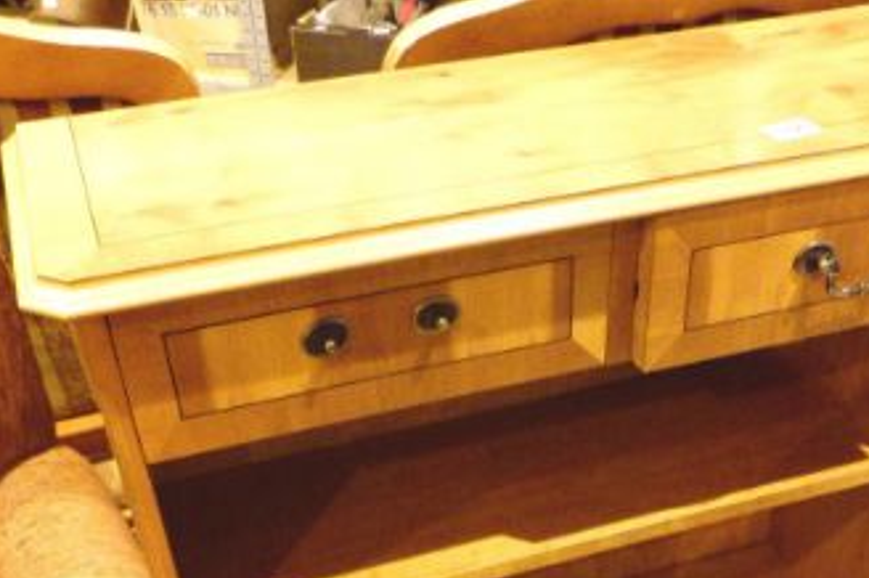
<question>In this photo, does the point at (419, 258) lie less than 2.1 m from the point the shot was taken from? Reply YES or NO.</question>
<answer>YES</answer>
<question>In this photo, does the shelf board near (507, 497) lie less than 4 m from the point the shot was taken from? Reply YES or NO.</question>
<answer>YES</answer>
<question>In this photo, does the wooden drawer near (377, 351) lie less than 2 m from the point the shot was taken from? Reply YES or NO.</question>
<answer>YES</answer>
